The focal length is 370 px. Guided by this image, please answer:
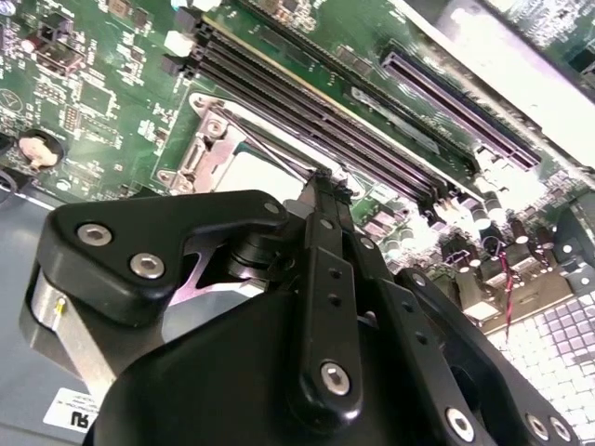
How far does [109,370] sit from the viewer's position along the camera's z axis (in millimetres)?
63

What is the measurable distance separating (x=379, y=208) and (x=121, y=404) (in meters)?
0.174

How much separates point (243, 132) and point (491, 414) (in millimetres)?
148

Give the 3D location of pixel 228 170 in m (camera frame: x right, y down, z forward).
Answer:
(-0.036, -0.027, 0.195)

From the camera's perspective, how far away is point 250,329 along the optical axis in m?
0.073

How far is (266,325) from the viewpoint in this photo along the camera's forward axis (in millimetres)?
76

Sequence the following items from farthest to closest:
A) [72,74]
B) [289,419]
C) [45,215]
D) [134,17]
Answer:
[45,215], [72,74], [134,17], [289,419]

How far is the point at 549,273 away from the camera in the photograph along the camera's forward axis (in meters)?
0.206

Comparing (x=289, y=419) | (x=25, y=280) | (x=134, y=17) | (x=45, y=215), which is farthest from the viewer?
(x=45, y=215)

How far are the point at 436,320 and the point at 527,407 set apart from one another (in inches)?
1.18

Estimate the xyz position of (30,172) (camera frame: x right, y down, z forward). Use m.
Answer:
(-0.163, -0.030, 0.223)

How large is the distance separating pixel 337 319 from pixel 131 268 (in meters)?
0.042

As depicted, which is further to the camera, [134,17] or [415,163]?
[415,163]

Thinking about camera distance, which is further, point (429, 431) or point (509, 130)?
point (509, 130)

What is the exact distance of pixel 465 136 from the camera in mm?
174

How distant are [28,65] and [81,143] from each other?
44 millimetres

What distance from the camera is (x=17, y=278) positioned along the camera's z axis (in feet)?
0.657

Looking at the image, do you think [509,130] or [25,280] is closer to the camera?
[509,130]

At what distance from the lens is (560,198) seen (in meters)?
0.193

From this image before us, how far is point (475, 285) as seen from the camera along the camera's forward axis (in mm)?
225

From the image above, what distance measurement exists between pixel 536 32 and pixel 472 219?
96 millimetres

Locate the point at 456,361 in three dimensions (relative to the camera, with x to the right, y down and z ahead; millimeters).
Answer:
(42, 37, 97)

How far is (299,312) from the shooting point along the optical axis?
0.254 feet
